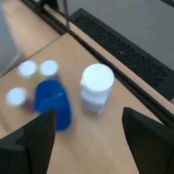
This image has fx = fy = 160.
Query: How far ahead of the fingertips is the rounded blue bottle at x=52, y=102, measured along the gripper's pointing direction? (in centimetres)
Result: Roughly 6 centimetres ahead of the tips.
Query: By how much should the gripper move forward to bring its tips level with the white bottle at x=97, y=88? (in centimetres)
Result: Something like 8 centimetres.
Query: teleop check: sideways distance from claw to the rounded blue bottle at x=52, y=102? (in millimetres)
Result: Around 36 millimetres to the left.
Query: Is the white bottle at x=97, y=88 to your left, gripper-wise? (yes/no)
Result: no
